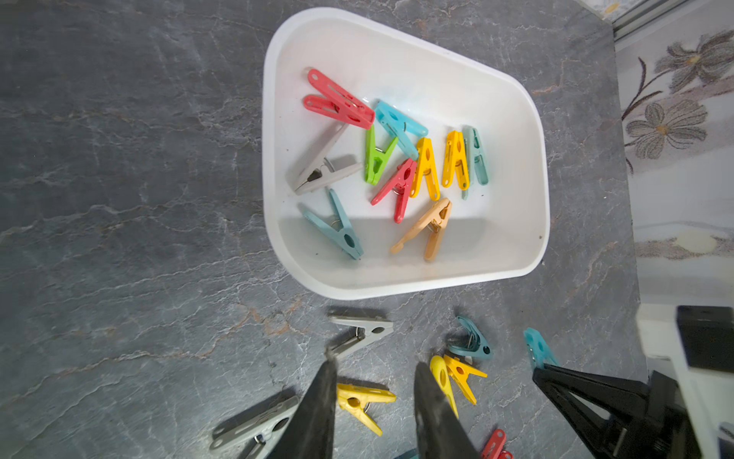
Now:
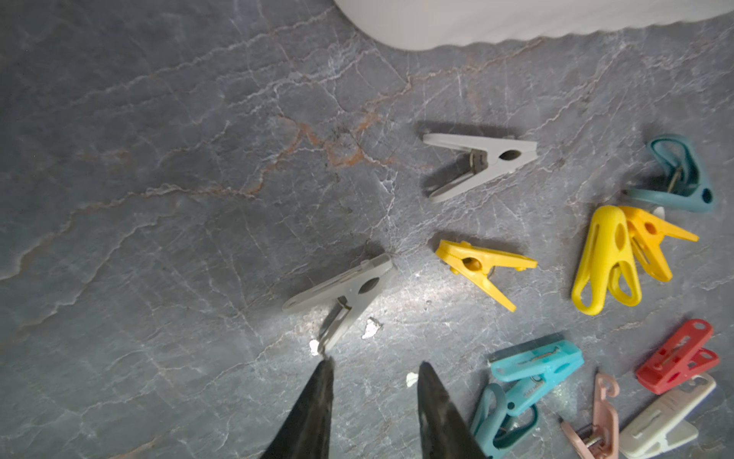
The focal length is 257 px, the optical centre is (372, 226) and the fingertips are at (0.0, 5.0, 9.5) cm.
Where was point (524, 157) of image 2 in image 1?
[386, 331]
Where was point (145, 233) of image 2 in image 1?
[106, 391]
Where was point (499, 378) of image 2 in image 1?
out of view
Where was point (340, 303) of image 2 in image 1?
[256, 439]
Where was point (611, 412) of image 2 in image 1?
out of view
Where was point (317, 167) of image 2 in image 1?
[256, 336]
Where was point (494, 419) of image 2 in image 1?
out of view
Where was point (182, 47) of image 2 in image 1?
[181, 262]
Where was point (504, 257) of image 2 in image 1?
[374, 395]
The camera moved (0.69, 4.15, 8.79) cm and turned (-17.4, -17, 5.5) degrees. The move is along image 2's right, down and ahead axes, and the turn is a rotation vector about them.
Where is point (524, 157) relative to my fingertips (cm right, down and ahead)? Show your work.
In image 1: (386, 331)
Lens distortion: small, but non-square pixels can throw off triangulation
Estimated depth ≈ 12.2 cm
Right of the camera ≈ 7.2 cm
Down from the camera ≈ -3.1 cm
Offset = (right, down, depth) − fingertips = (7.2, -3.1, 12.2) − (0.0, 5.0, 9.5) = (7.2, -8.1, 2.7) cm
Is that point where the fingertips would close? no
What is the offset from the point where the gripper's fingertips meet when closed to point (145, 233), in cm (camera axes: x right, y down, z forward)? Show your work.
In image 1: (106, 391)
Lens distortion: small
Without the rotation = (106, 391) rotated by (17.4, 17, -5.5) degrees = (258, 290)
Shift in x = 258 − 145 = 113 px
Pixels from centre = 258 − 372 = -114 px
Depth = (focal length × move right − pixels from centre × move ahead) / shift = (257 × 0.69 − (-114) × 8.79) / 113 = (177.33 − (-1002.06)) / 113 = 1179.39 / 113 = 10.4 cm
Right of the camera = (x − centre x) × depth / focal length = (145 − 372) × 10.4 / 257 = -9.2 cm
Down from the camera = (y − centre y) × depth / focal length = (233 − 226) × 10.4 / 257 = 0.3 cm
Offset = (right, down, depth) − fingertips = (-9.2, 0.3, 10.4) − (0.0, 5.0, 9.5) = (-9.2, -4.7, 0.9) cm
Is that point where the fingertips would close? no
